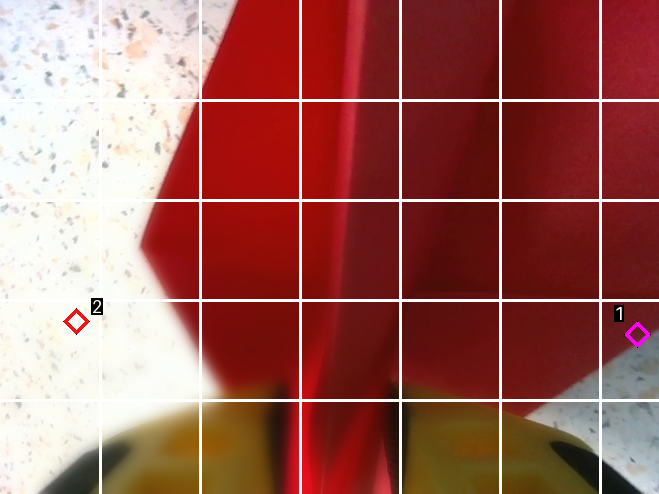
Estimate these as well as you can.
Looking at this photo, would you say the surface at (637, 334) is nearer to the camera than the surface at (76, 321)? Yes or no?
Yes
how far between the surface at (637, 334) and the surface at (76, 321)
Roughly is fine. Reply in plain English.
They're about 16 centimeters apart.
